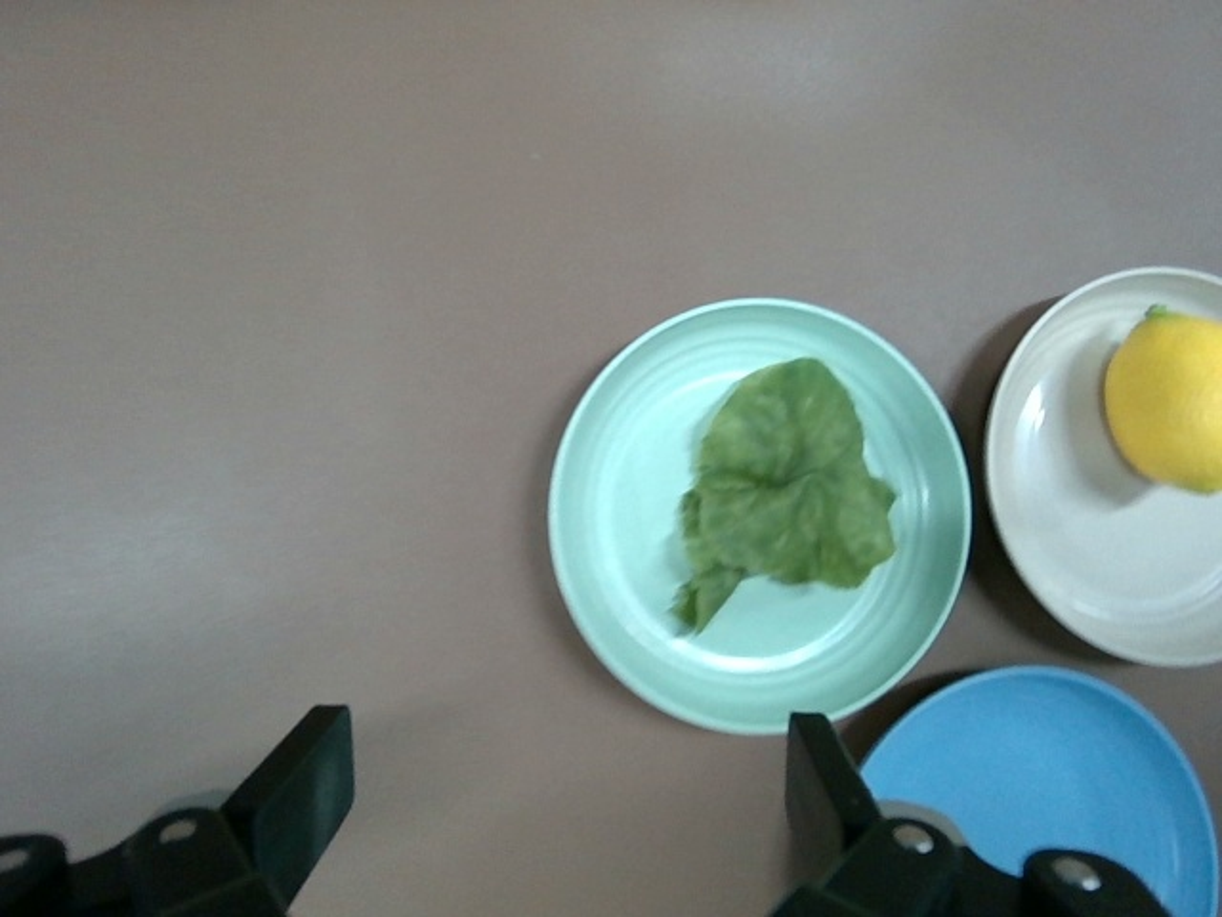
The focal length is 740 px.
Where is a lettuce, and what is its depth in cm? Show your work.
Location: (787, 505)
Opposite edges: (736, 385), (792, 584)
Apparent size = sqrt((792 - 736)**2 + (584 - 385)**2) = 207 px
Actual size ~ 9.8 cm
Depth = focal length * actual size / apparent size = 740 * 9.8 / 207 = 35.0 cm
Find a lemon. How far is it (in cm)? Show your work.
Location: (1165, 373)
Opposite edges: (1162, 306), (1162, 482)
Apparent size = 482 - 306 = 176 px
Actual size ~ 8.4 cm
Depth = focal length * actual size / apparent size = 740 * 8.4 / 176 = 35.3 cm
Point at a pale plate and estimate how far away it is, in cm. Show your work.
Location: (783, 648)
Opposite edges: (758, 300), (758, 732)
Apparent size = 732 - 300 = 432 px
Actual size ~ 19.7 cm
Depth = focal length * actual size / apparent size = 740 * 19.7 / 432 = 33.7 cm
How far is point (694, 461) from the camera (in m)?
0.354
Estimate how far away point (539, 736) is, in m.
0.345
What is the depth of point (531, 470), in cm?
35.1
